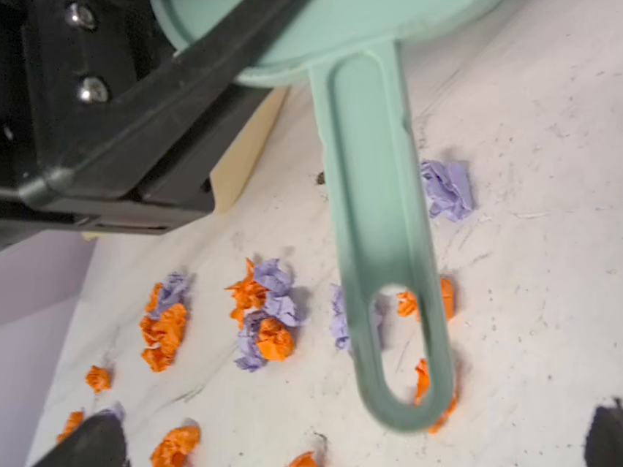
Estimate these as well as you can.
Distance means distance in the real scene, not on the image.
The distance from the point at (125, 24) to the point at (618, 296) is 8 inches.
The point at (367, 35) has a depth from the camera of 4 inches.
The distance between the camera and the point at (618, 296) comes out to 8 inches.
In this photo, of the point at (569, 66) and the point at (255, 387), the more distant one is the point at (255, 387).
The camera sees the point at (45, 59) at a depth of 5 inches.
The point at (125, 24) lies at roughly 6 inches from the camera.
